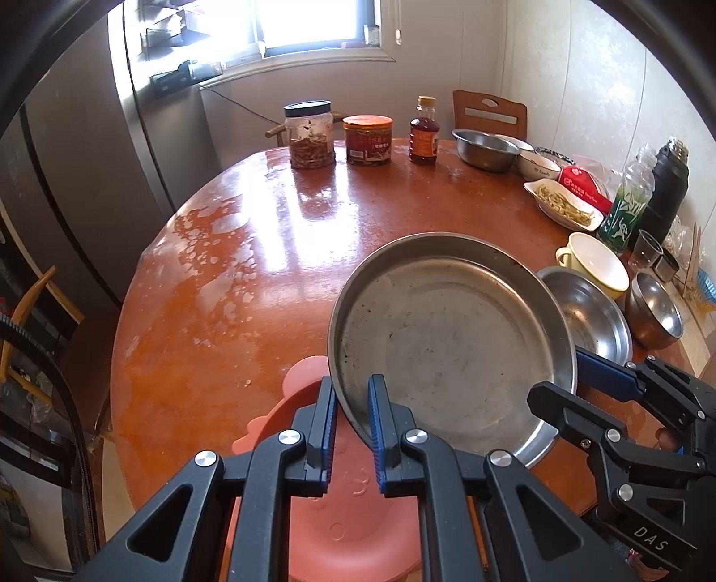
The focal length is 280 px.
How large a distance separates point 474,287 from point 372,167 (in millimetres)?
440

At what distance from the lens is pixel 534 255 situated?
1.073ft

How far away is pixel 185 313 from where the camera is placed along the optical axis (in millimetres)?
278

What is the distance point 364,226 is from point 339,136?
1.066 meters

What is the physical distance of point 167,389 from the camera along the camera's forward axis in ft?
0.715

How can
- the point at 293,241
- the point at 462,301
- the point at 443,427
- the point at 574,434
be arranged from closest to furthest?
the point at 574,434
the point at 443,427
the point at 462,301
the point at 293,241

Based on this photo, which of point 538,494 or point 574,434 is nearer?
point 538,494

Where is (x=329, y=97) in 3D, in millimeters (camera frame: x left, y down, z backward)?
(124, -1023, -1009)

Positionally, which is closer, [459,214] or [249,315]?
[249,315]

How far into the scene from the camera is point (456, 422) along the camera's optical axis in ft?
0.416

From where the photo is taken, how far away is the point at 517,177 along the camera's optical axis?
19.88 inches

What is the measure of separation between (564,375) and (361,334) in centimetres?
12.3

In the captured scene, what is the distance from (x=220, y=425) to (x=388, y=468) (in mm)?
186

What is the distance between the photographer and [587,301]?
0.788 ft

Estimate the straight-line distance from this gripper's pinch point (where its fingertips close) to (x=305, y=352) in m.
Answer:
0.123

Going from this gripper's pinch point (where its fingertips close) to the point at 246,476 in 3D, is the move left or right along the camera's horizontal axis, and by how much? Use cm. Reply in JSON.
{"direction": "left", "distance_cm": 3.1}

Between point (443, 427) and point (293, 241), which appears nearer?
point (443, 427)

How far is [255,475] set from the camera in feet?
0.202

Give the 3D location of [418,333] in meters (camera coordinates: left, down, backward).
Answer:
(-0.035, 0.012, -0.148)

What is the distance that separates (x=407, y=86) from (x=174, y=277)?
1364mm

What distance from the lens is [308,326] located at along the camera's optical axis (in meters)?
0.263

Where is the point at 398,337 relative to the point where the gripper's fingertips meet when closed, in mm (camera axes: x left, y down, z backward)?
(-24, -21, -16)

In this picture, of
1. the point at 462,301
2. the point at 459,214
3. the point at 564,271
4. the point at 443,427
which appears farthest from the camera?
the point at 459,214

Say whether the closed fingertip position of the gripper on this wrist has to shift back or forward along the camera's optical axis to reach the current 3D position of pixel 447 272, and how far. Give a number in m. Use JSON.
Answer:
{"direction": "forward", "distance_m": 0.032}

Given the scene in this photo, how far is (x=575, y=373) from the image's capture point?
11.7 centimetres

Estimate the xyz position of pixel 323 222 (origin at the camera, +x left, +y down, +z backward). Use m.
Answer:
(0.045, -0.127, -0.373)

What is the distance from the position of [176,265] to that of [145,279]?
59mm
